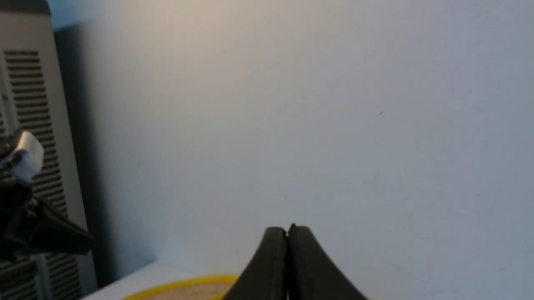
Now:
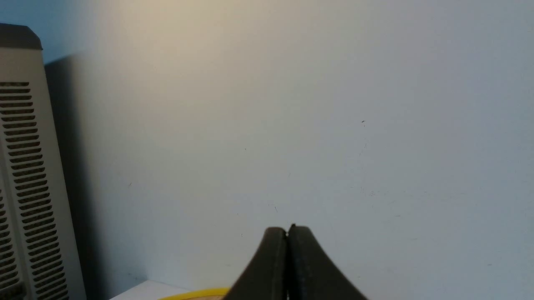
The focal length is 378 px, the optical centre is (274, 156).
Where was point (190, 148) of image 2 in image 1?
[202, 133]
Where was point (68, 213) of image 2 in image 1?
[79, 191]
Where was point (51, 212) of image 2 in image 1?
[62, 190]
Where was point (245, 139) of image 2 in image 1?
[258, 127]
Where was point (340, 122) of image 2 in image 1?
[357, 115]
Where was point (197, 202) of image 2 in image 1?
[208, 187]
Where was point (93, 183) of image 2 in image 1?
[104, 162]
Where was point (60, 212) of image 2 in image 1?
[71, 189]
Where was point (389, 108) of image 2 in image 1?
[410, 104]
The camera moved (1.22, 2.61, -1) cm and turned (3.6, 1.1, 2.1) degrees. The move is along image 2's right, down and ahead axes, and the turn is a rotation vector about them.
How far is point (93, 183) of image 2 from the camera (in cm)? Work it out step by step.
Same point in image 1: (104, 162)
Lens distortion: small
Corrected for the turn = (104, 162) rotated by (-3.6, -1.1, -2.1) degrees = (95, 192)
Shift in y = 192 - 183 = 9 px, too small to triangulate
Depth by eye ≈ 112.7 cm
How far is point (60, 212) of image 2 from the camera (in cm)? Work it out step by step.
Same point in image 1: (71, 189)
Lens distortion: small
Corrected for the turn = (71, 189) rotated by (-3.6, -1.1, -2.1) degrees = (62, 221)
Shift in y = 221 - 212 = 9 px, too small to triangulate
Depth by eye ≈ 108.7 cm
